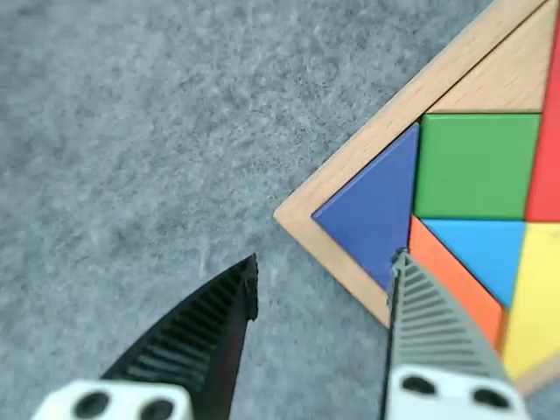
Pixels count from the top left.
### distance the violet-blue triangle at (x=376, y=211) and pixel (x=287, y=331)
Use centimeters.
about 6.6 centimeters

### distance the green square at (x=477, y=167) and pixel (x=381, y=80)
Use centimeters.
about 4.3 centimeters

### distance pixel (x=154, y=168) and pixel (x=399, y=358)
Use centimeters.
about 11.2 centimeters

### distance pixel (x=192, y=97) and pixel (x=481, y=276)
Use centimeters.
about 12.2 centimeters

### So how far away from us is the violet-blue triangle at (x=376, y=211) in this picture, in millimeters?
about 139 millimeters

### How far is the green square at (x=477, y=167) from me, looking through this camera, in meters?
about 0.130 meters

